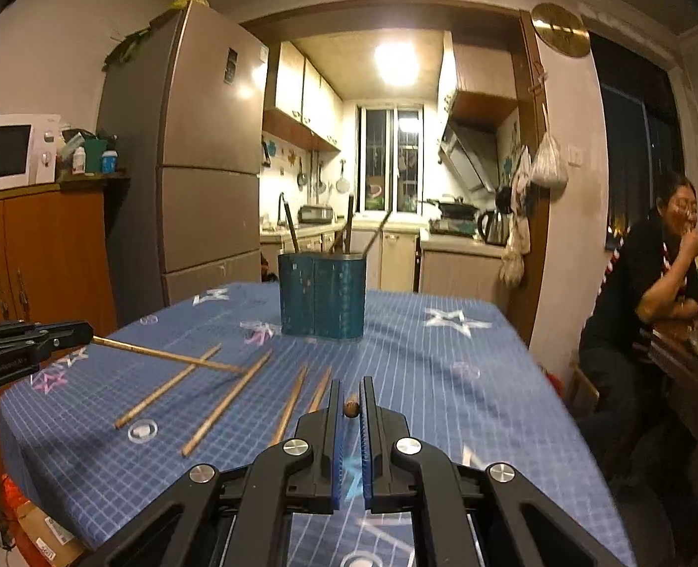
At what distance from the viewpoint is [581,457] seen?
0.655 ft

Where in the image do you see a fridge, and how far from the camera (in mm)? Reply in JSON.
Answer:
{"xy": [201, 167], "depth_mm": 942}

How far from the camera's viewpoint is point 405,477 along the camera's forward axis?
62 mm

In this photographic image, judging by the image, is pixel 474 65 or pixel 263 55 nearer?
pixel 263 55

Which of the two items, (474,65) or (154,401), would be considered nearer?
(154,401)

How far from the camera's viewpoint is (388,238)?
10.005 feet

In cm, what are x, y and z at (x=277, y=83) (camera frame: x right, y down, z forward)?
(-48.4, -138.7, 174.4)

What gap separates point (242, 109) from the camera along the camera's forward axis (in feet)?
3.553

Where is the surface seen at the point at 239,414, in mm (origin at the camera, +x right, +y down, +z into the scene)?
(-120, 140, 295)

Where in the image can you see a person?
[649, 285]

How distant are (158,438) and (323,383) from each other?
0.687 feet

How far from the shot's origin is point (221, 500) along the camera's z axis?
4.9 centimetres

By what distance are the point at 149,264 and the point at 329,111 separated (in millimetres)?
2626

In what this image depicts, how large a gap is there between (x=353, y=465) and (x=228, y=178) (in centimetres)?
113.9

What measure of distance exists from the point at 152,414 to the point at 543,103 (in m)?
1.678

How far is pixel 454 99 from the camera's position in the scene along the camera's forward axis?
4.933ft

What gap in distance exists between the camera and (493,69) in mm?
1271

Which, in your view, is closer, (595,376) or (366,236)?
(595,376)

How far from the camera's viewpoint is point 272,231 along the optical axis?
2.019 m
